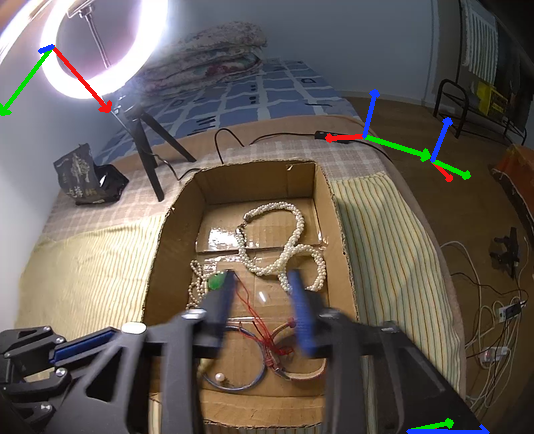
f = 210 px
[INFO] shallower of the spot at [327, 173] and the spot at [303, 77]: spot at [327, 173]
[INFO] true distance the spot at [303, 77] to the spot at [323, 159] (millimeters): 690
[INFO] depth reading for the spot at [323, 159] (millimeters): 329
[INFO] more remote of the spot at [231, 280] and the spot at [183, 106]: spot at [183, 106]
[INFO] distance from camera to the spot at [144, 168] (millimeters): 423
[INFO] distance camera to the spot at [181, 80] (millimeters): 798
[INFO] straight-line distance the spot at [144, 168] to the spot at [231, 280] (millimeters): 442
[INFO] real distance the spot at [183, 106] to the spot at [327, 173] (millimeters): 700
